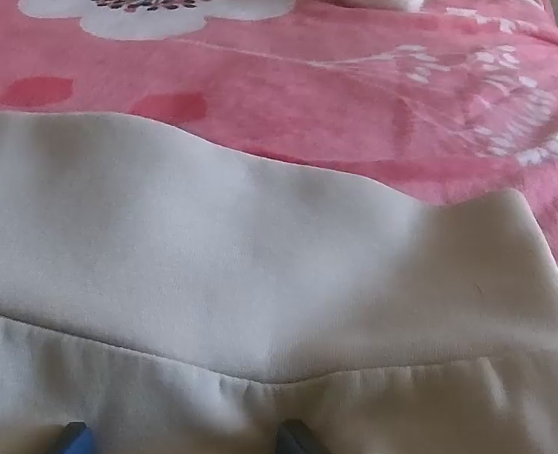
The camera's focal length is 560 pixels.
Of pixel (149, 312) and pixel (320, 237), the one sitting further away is pixel (320, 237).
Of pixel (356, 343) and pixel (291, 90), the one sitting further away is pixel (291, 90).
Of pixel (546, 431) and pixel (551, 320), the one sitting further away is pixel (551, 320).
